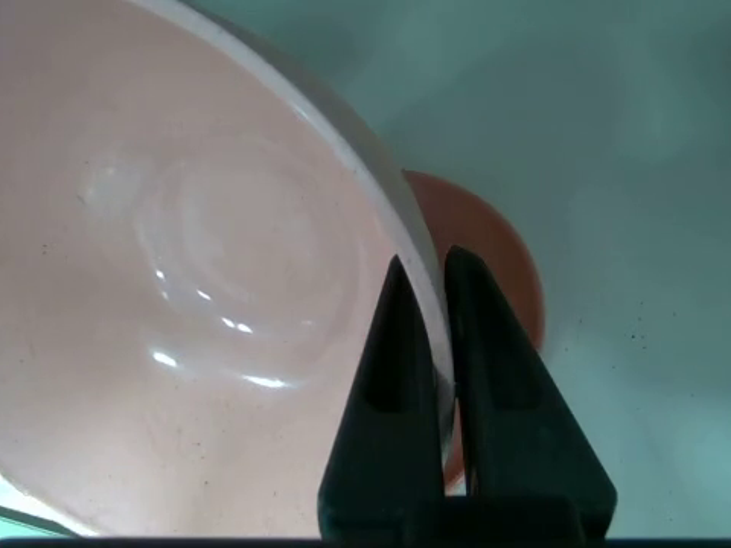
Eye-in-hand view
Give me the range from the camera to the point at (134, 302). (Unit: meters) 0.166 meters
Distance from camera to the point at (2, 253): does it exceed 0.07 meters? Yes
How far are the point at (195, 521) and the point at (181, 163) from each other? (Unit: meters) 0.106 meters
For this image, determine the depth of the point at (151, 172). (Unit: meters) 0.151 meters
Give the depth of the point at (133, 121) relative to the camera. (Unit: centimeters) 14.1 centimeters
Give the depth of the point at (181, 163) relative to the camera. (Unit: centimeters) 14.8 centimeters
